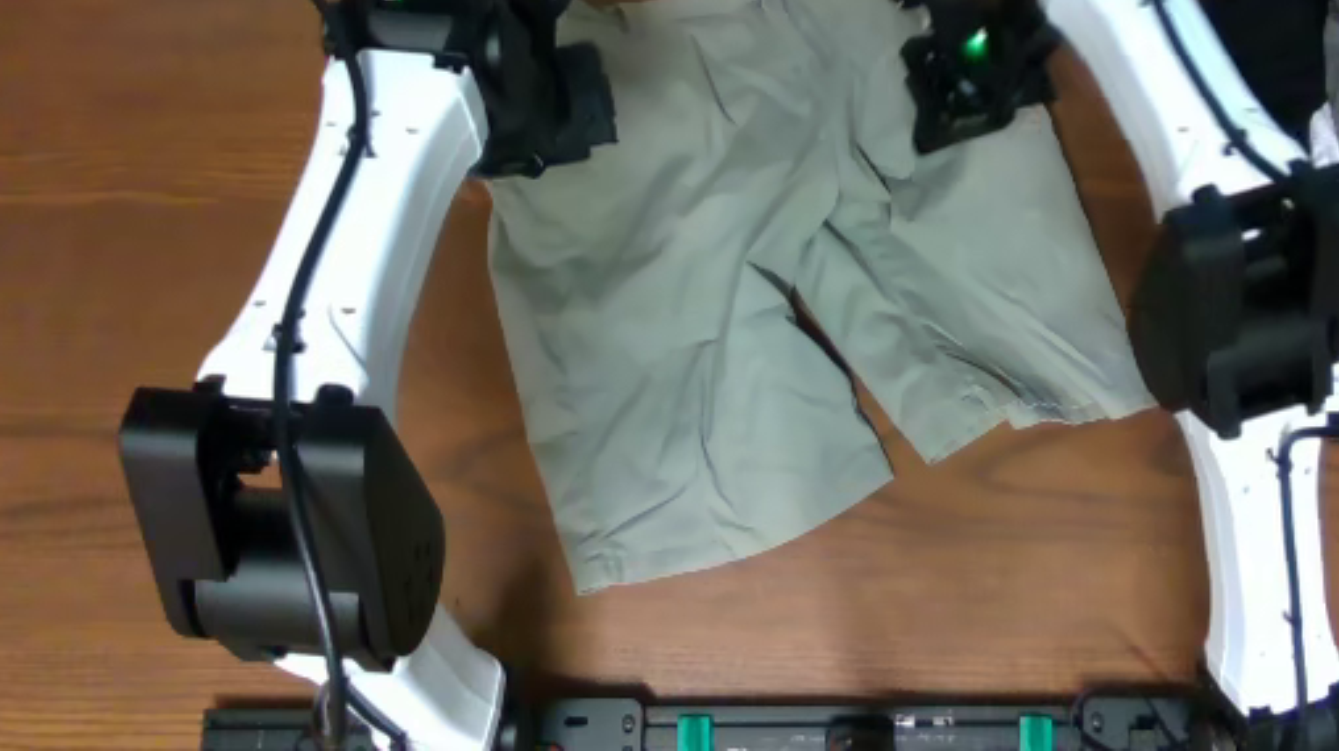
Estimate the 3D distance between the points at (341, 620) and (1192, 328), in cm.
39.2
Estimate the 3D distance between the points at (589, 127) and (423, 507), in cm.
30.7
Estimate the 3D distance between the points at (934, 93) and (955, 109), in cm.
1.7
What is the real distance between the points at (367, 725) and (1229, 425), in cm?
45.4
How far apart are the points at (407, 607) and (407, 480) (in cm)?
5.4
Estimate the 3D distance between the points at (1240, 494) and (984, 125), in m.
0.31
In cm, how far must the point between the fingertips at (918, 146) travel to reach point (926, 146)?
1.9
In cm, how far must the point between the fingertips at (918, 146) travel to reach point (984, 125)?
8.9
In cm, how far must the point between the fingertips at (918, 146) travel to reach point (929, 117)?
9.5
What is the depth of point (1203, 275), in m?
0.55
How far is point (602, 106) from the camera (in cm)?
73.3
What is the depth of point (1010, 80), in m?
0.79
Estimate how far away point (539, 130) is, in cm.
70.4
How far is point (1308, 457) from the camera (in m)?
0.62
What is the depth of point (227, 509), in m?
0.48
